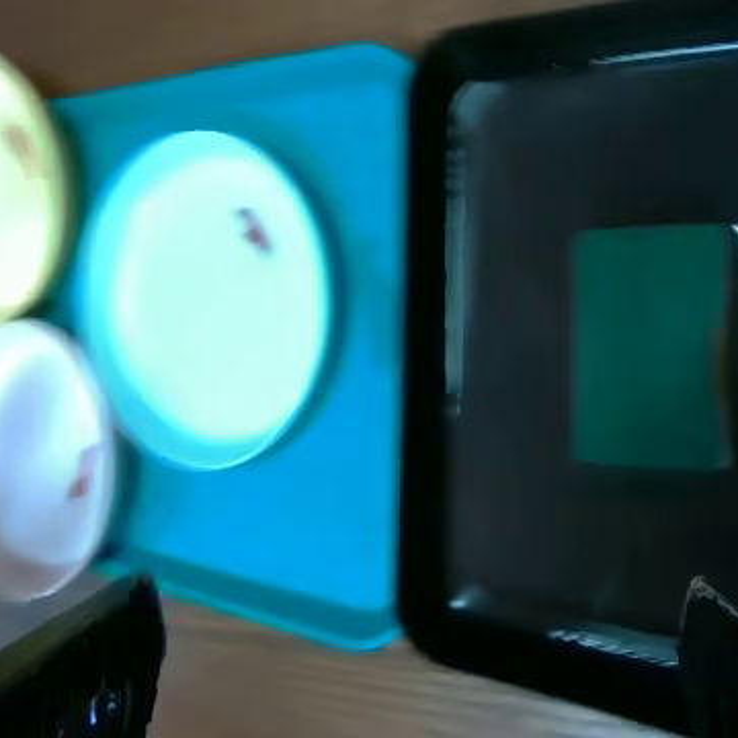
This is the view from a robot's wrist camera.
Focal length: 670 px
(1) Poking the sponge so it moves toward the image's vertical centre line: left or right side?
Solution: right
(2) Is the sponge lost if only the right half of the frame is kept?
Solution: no
